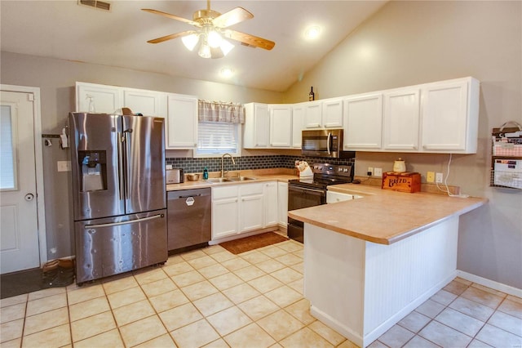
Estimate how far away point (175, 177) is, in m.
3.943
